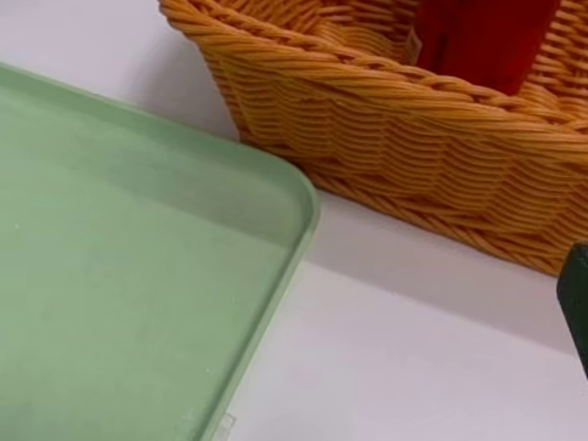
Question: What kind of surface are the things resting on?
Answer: A plain white surface

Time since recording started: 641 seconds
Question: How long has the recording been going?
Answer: 641 seconds

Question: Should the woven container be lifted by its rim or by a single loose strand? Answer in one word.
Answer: Rim

Question: Work out which of the point at (284,244) and the point at (561,140) is closer to the camera. Format: JSON
Answer: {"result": "point at (561,140)"}

Question: What distance separates the point at (84,326) from the orange basket @ (497,191), in meters? Format: JSON
Answer: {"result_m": 0.167}

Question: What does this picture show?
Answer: A green tray and an orange-brown woven basket with a red object inside sit on a white surface, with a dark object at the right edge.

Question: What's the range from the camera to the orange basket @ (497,191), in meters? Format: JSON
Answer: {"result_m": 0.320}

